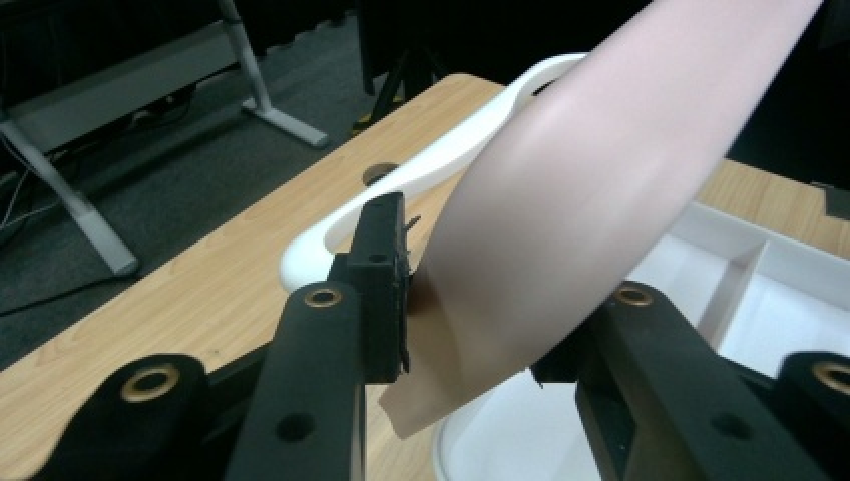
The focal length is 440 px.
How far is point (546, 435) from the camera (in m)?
0.201
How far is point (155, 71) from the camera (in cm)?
145.8
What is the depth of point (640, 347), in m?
0.065
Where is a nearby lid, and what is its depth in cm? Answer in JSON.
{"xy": [602, 181], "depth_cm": 6.2}
